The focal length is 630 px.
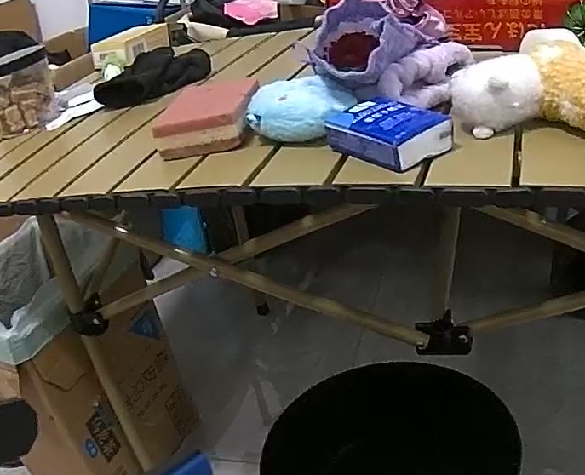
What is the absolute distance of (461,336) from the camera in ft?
1.756

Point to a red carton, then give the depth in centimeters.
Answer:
(530, 12), 61.6 centimeters

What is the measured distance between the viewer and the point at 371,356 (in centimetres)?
102.3

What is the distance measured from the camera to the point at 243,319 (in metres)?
1.181

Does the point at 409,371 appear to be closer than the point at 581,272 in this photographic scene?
Yes

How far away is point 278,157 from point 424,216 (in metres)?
0.964

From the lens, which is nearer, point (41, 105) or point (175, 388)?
point (41, 105)

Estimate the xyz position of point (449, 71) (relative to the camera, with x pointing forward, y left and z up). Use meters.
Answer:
(0.512, -0.127, 0.143)

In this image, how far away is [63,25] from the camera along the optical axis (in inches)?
67.80

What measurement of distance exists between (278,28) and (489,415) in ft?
2.326

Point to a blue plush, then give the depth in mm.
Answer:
(292, 106), 475 mm

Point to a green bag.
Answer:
[10,315]

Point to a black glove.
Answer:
[151, 77]

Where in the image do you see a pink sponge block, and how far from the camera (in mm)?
(204,116), 498 mm

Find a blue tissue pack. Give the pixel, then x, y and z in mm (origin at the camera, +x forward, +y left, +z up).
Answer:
(389, 132), at (411, -62, 70)

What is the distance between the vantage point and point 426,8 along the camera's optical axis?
0.543 metres

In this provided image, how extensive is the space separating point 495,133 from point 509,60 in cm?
5.6

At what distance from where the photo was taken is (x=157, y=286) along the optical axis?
638 millimetres

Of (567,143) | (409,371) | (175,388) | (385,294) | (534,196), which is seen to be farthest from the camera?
(385,294)

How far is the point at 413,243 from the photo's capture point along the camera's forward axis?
51.26 inches

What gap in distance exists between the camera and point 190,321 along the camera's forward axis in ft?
3.965

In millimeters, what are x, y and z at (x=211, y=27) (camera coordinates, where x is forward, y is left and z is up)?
(1094, 156, 375)

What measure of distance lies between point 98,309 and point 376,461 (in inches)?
13.74
